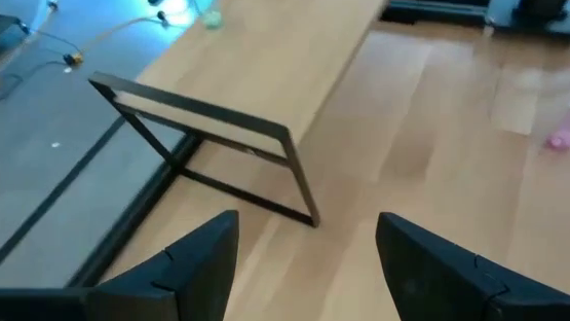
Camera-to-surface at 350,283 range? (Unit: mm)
327
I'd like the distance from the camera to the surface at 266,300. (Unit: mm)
331
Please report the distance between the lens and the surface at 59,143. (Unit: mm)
1841
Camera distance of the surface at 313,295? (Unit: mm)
327
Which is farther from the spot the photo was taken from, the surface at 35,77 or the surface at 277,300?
surface at 35,77
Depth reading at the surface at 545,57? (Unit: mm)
452
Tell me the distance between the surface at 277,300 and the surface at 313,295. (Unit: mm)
37
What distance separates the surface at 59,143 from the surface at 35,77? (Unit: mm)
795
